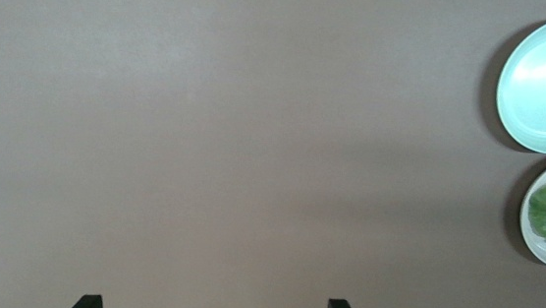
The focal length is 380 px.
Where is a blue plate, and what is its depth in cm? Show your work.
Position in the image: (523, 92)
Edge pixels: (523, 40), (523, 146)
Apparent size = 146 - 40 = 106 px
True size ≈ 15.3 cm
Distance from the camera = focal length × true size / apparent size = 380 × 15.3 / 106 = 54.8 cm
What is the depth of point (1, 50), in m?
0.608
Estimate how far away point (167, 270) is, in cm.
67.5
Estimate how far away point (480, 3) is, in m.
0.556
